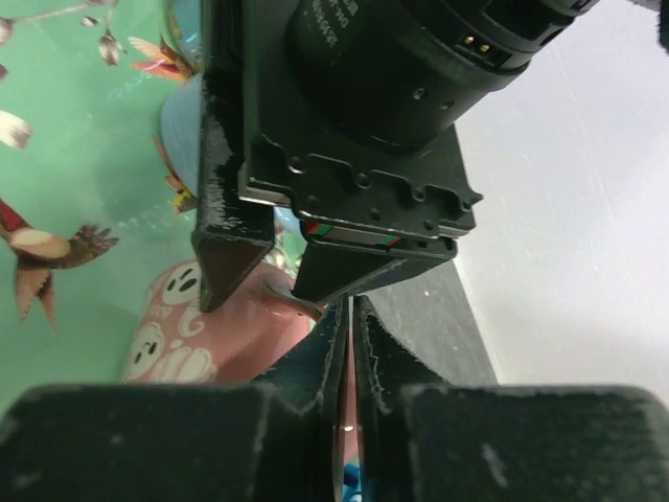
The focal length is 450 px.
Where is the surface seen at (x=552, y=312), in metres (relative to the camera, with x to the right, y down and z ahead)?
(0.348, 0.097, 0.701)

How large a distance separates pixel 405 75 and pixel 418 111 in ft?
0.04

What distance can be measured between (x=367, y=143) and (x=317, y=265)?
0.233 ft

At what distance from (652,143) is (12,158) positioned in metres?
0.69

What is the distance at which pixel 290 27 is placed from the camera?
128 mm

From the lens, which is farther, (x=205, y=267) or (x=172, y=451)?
(x=205, y=267)

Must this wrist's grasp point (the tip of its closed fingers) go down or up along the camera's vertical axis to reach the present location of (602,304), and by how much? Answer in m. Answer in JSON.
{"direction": "down", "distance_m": 0.065}

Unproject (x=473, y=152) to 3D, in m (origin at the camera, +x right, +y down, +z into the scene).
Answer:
(0.215, -0.153, 0.689)

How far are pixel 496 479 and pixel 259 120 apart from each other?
10.4 cm

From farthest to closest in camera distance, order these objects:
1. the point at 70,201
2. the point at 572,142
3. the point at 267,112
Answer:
the point at 572,142 → the point at 70,201 → the point at 267,112

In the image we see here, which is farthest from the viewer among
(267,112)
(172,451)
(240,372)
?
(240,372)

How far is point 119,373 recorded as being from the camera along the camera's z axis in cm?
23.1

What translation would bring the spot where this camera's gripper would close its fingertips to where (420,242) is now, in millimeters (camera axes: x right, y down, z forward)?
(23, -20, -2)

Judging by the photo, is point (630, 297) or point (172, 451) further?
point (630, 297)

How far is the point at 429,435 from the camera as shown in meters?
0.03

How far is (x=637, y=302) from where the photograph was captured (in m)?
0.64

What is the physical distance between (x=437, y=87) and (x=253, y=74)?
0.162 feet

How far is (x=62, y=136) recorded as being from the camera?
242 millimetres

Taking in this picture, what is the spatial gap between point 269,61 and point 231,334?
0.352ft

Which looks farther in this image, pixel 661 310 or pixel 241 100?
pixel 661 310

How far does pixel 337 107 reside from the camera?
12.3 centimetres

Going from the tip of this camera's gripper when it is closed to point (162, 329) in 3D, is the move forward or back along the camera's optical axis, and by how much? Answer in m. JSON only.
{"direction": "forward", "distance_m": 0.057}

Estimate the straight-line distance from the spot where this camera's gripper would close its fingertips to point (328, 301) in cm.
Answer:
4.4

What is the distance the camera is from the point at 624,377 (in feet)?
2.23

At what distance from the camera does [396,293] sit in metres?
0.52

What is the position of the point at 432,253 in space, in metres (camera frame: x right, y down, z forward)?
(0.033, 0.001, 0.151)

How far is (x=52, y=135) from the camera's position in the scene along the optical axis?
0.24m
